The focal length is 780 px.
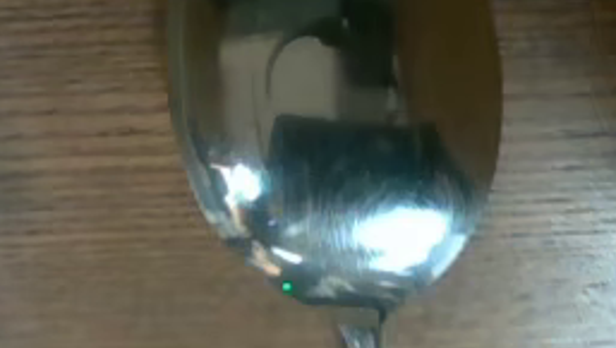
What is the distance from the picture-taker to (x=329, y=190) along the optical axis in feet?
0.318

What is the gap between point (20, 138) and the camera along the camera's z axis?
118 millimetres

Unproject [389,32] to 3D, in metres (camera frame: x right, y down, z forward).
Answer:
(0.010, -0.017, 0.092)

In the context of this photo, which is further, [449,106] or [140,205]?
[140,205]

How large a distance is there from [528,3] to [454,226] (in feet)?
0.101

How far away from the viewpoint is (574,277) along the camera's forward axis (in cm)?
11.8

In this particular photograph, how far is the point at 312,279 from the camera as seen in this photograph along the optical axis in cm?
10.3

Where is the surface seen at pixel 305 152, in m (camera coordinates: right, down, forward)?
(0.000, -0.003, 0.096)

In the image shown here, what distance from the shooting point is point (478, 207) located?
102 millimetres

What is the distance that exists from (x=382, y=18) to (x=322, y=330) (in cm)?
5.8

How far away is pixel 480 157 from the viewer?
100 millimetres

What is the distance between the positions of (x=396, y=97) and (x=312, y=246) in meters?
0.022

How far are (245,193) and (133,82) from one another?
0.025 meters

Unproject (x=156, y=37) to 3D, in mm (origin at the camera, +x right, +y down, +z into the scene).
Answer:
(-20, -18, 108)

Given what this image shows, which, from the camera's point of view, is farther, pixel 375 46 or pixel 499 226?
pixel 499 226

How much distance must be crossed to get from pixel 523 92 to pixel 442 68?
0.053 ft

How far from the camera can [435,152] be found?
0.096 metres

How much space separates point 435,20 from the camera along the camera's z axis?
0.094 meters

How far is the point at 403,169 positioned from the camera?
0.314 feet
